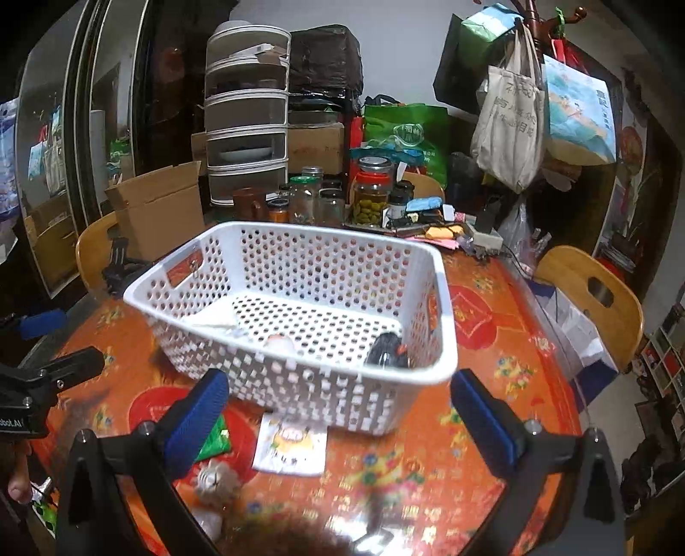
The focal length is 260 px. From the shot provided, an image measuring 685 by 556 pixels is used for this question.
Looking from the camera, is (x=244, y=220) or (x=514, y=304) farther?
(x=244, y=220)

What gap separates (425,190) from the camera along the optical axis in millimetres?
952

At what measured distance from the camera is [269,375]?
7.19 inches

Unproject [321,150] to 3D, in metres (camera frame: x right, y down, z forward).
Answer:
(-0.074, -0.572, 0.940)

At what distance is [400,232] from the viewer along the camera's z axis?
594 millimetres

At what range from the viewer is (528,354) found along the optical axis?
12.71 inches

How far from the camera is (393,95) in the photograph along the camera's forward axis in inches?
42.11

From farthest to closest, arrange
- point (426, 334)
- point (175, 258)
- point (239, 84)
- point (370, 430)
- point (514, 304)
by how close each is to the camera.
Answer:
point (239, 84), point (514, 304), point (175, 258), point (426, 334), point (370, 430)

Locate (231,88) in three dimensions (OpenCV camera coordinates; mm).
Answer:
(-300, -570, 519)

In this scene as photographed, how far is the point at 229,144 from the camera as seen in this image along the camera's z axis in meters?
0.569

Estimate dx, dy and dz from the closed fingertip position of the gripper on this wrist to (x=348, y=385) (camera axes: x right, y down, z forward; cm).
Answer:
(0.4, 2.4, 3.7)

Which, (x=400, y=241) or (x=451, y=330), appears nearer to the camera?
(x=451, y=330)

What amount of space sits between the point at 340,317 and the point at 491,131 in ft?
2.512

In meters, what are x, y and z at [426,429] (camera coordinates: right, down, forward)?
(0.091, 0.143, 0.238)

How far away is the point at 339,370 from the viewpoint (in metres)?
0.154

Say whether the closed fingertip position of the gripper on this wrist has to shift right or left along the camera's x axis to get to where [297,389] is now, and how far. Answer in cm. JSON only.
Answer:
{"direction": "left", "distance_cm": 3.3}

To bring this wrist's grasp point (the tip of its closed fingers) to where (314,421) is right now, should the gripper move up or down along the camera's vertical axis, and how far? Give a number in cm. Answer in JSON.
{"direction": "down", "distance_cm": 8.7}

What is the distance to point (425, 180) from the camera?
0.961 metres

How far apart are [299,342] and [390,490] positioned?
20.3cm

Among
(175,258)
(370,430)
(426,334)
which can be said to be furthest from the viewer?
(175,258)

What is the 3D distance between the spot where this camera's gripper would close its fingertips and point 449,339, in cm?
9.0

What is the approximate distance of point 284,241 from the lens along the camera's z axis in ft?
1.155

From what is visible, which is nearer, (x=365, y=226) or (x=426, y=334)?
(x=426, y=334)

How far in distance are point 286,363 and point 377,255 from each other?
0.207m

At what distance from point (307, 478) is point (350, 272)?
0.844 ft

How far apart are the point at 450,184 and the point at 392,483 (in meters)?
1.165

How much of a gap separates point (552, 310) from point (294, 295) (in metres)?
0.619
